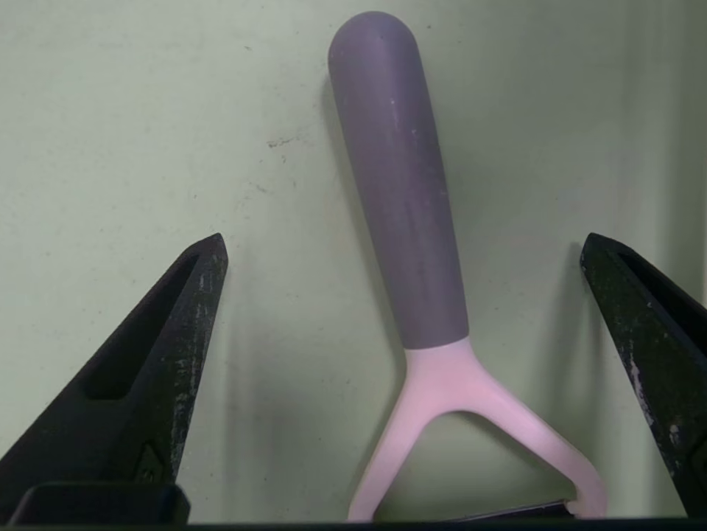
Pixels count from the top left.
What's the camera's distance to the point at <275, 490>? Report lengths in cm. Tell me briefly.
Approximately 13.3 centimetres.
quick q: the peeler near <406, 222> under 5 centimetres from the cam? Reply YES or NO.
NO
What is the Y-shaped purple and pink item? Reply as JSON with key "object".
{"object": "peeler"}
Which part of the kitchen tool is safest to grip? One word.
Handle
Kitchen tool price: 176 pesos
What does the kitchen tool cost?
The kitchen tool costs 176 pesos.
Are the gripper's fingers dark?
Yes, the gripper's fingers are dark.
